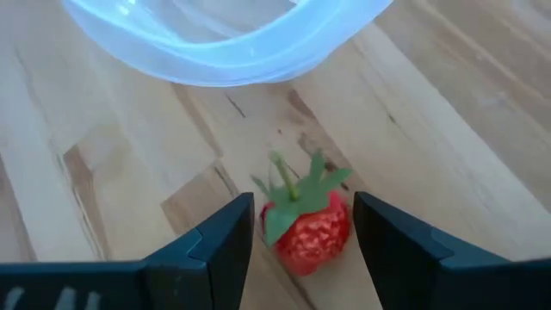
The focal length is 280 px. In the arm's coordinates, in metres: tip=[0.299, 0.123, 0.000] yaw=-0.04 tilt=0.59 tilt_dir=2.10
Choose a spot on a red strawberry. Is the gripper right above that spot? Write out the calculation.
Red strawberry: at (308, 231)
Spot straight below the gripper: (308, 203)
Offset right in the image ≈ 0.001 m
Offset up in the image ≈ -0.010 m
Image right, in the arm's axes = (cos(yaw), sin(yaw)) = (cos(-0.04), sin(-0.04)) = (0.999, -0.040)
Image up, in the arm's axes = (-sin(yaw), cos(yaw)) = (0.040, 0.999)
Move = offset right · image right + offset up · image up = 0.001 · (0.999, -0.040) + (-0.010) · (0.040, 0.999) = (0.001, -0.010) m
Target = tip + move = (0.299, 0.123) + (0.001, -0.010) = (0.300, 0.113) m
Length of the move = √(0.001² + (-0.010)²) = 0.010 m
Lined up (within 0.02 m)? 0.010 < 0.02, so yes
